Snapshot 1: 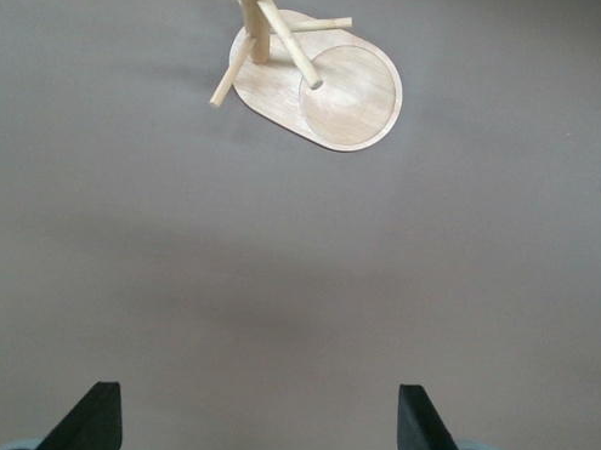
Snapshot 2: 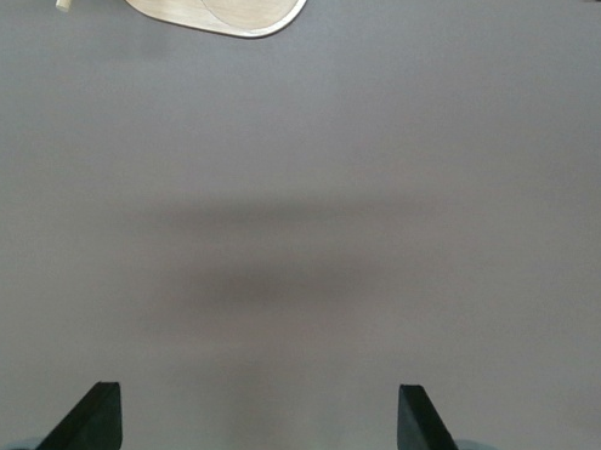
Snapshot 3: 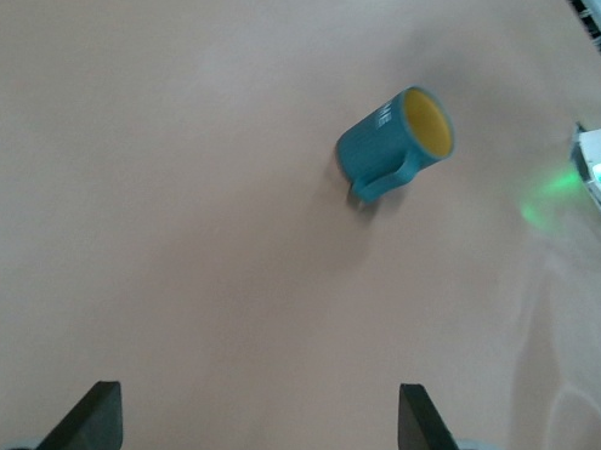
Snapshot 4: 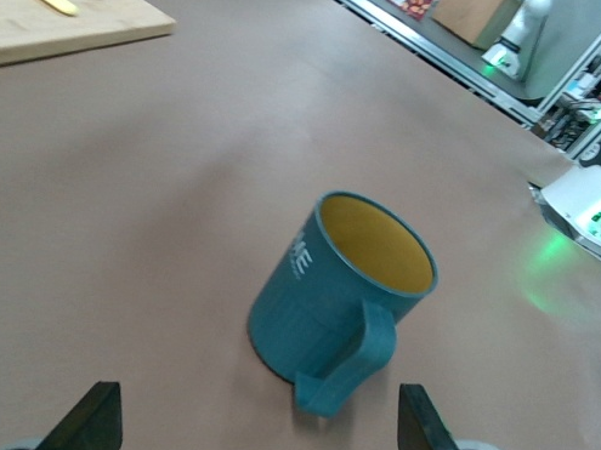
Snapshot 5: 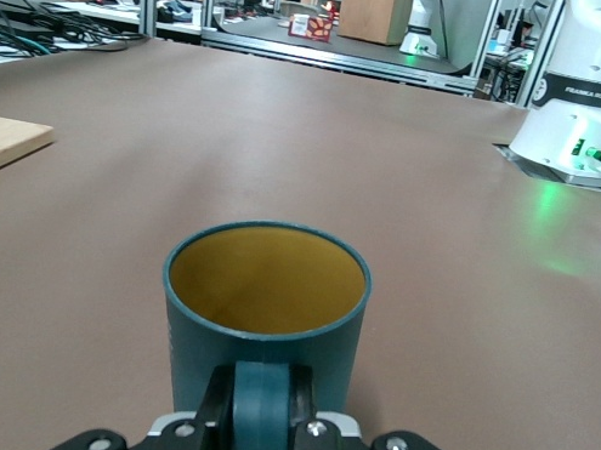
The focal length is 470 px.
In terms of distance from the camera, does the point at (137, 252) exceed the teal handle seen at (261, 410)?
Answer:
yes
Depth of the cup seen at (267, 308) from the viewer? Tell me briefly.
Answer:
Depth: 0.209 meters.
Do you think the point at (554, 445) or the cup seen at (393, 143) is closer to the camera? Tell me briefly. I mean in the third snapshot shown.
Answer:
The cup seen at (393, 143) is in front.
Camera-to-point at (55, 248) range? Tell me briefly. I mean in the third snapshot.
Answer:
The camera is 0.304 meters from the point at (55, 248).
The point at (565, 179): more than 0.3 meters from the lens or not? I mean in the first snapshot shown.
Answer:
yes
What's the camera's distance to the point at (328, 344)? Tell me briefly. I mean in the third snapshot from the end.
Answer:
Close to 0.421 meters.
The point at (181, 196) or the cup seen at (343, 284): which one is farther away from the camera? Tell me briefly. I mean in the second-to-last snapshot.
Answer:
The point at (181, 196), I'd say.
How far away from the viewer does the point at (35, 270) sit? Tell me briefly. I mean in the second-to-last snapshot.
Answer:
Estimated at 0.250 meters.
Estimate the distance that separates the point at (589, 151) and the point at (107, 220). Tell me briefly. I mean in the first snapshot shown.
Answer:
Around 0.628 meters, point to point.
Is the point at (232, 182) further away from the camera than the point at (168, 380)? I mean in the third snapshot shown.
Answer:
yes
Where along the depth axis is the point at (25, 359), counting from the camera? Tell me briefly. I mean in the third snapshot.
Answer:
Close to 0.274 meters.
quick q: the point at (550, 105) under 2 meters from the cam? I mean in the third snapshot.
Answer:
yes
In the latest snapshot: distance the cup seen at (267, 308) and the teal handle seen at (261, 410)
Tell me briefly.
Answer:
It comes to 0.080 meters.
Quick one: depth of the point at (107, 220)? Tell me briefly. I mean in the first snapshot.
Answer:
Maybe 0.586 meters.
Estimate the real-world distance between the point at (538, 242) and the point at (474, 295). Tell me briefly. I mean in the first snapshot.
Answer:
They're about 0.111 meters apart.
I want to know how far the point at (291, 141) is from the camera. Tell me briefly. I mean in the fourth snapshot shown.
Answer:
That's 0.536 meters.
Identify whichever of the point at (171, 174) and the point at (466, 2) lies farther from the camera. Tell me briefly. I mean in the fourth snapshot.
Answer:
The point at (466, 2) is farther.
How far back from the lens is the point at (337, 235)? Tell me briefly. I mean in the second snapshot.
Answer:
The depth is 0.583 meters.
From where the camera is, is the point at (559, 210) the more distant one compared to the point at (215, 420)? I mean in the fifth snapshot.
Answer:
yes
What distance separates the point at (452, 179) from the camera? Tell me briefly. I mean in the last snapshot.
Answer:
About 0.647 meters.
